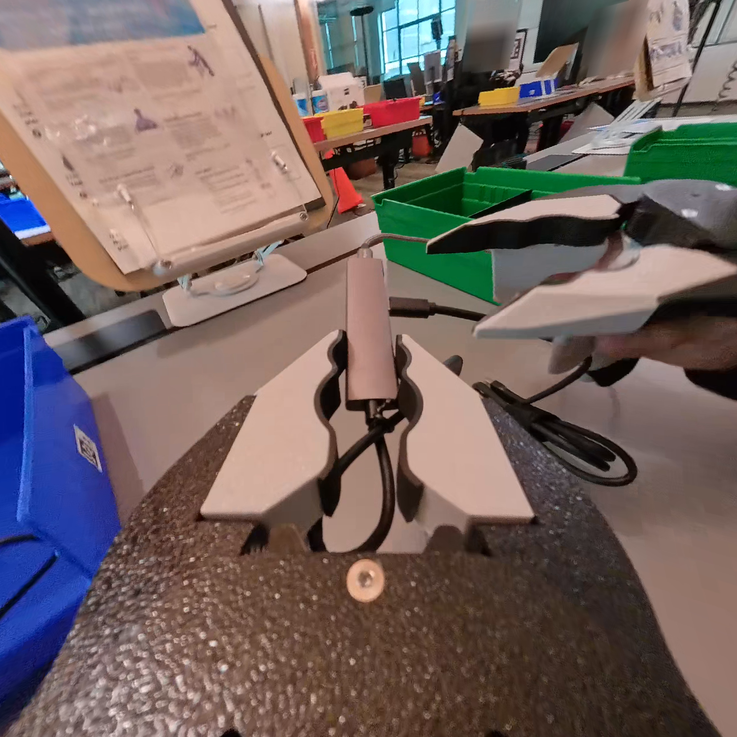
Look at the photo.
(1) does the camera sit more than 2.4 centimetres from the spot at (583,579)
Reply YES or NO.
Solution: YES
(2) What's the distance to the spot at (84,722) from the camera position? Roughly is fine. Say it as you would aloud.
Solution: four centimetres
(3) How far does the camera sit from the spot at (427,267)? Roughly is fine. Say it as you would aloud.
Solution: forty-seven centimetres
